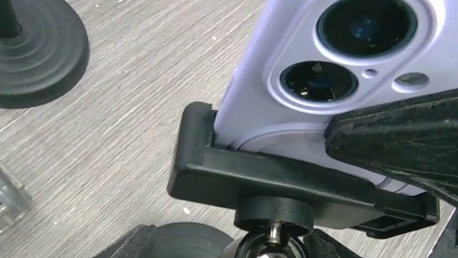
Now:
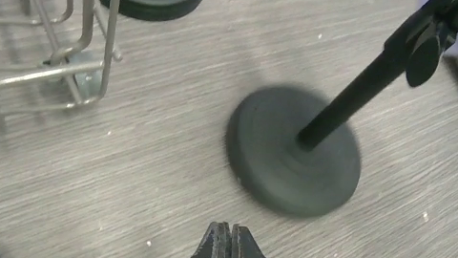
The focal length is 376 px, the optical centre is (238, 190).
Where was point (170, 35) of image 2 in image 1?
[73, 106]
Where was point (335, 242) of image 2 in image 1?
hidden
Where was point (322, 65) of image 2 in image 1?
[225, 66]
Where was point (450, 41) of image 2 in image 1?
moved
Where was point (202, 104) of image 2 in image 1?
[128, 157]
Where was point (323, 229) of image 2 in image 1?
hidden
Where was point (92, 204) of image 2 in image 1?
out of view
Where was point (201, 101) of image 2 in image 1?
[126, 155]
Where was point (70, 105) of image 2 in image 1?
[10, 216]
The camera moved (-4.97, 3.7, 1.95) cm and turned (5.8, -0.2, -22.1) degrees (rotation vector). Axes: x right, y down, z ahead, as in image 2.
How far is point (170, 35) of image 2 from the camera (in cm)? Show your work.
Same point in image 1: (73, 106)
Lens distortion: small
With the camera's turn undone = (73, 106) rotated by (-5.8, 0.2, 22.1) degrees = (114, 91)
Parallax in x = 114 − 170 = -56 px
Pixels from centre = 114 − 238 = -124 px
Depth = (focal length × move right − pixels from centre × move ahead) / parallax = (376 × (-4.97) − (-124) × 1.95) / (-56) = (-1868.72 − (-241.8)) / (-56) = -1626.92 / (-56) = 29.1 cm
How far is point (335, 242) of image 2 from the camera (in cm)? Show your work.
Same point in image 1: hidden, so can't triangulate
Depth ≈ 29.5 cm
